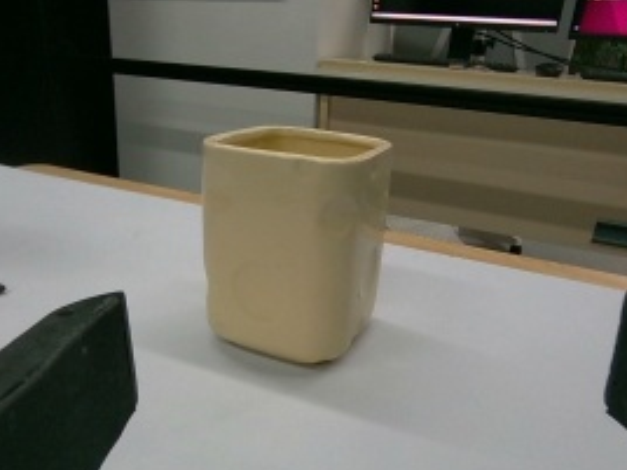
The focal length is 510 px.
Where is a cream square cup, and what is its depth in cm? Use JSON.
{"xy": [295, 178], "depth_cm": 21.9}
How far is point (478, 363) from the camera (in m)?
0.28
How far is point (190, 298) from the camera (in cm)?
32.7
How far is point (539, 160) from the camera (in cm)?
129.7
